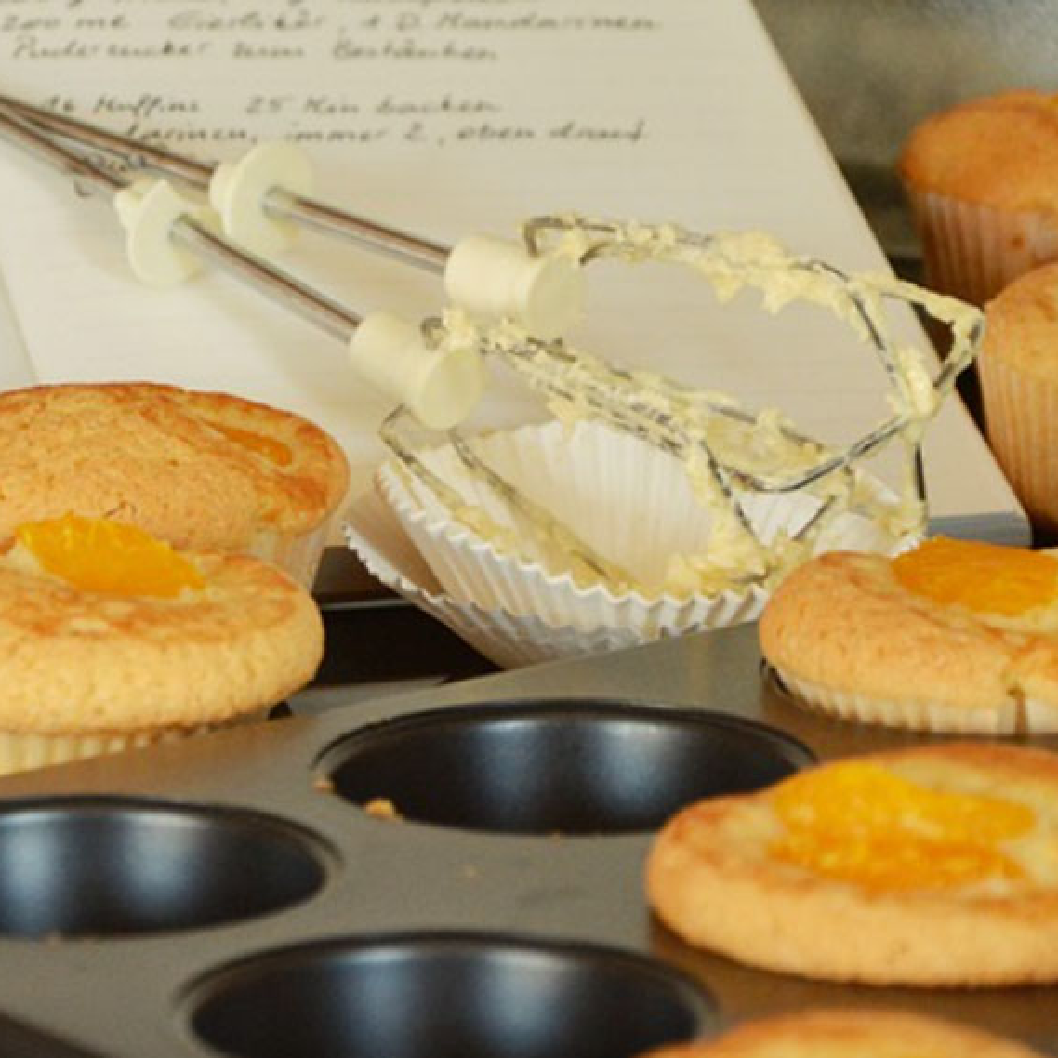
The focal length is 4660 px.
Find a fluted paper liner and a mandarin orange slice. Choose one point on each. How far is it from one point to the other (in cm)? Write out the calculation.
Fluted paper liner: at (603, 517), depth ≈ 80.1 cm
Mandarin orange slice: at (893, 830), depth ≈ 58.4 cm
Offset across the image ≈ 5.8 cm
Depth offset = 80.1 − 58.4 = 21.7 cm
Straight-line distance = √(offset across the image² + depth offset²) = √(5.8² + 21.7²) = 22.5 cm
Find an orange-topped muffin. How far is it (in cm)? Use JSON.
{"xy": [938, 871], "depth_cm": 57.7}
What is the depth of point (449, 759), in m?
0.66
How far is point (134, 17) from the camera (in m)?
0.89
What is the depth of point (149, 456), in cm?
74.3
